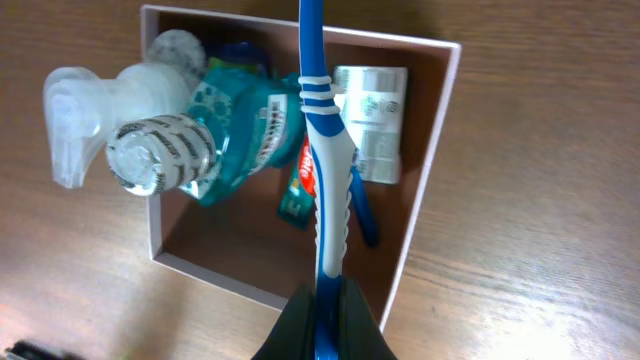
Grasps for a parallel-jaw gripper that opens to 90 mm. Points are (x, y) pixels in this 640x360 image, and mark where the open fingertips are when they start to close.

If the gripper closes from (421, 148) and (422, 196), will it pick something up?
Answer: No

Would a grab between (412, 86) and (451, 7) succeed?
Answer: Yes

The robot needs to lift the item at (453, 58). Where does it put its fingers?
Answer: [[397, 175], [448, 169]]

